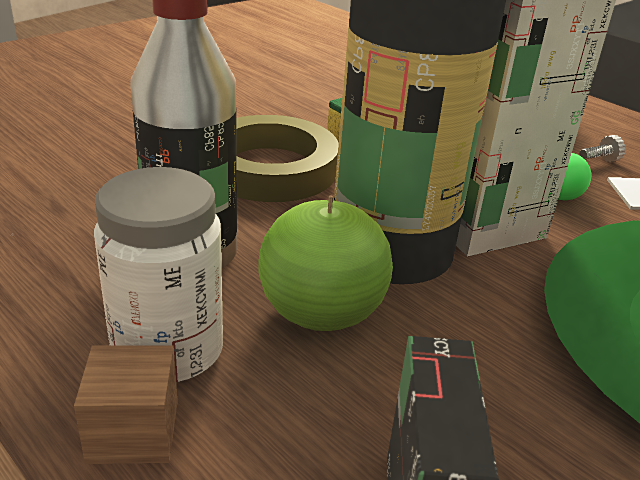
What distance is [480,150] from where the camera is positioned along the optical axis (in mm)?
453

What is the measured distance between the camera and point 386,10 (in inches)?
14.53

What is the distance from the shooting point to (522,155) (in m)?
0.459

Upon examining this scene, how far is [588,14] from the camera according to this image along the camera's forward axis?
41.8 centimetres

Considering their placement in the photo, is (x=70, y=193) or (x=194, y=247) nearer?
(x=194, y=247)

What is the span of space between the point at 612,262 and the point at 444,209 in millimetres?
135

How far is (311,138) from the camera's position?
58.8 centimetres

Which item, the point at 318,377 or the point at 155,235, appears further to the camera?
the point at 318,377

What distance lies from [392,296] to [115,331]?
0.584 feet

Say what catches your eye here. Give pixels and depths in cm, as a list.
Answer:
- jar [162,264]: 32.2 cm

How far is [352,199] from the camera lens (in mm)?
441

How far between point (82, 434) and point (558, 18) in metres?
0.345

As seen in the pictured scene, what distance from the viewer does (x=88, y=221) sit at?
499mm

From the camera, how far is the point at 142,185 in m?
0.340

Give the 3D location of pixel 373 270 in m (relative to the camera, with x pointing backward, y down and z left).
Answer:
(-0.380, 0.017, -0.029)

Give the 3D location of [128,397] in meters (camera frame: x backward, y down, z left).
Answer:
(-0.310, 0.071, 0.086)

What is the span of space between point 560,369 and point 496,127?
0.500 feet

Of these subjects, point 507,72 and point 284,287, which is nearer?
point 284,287
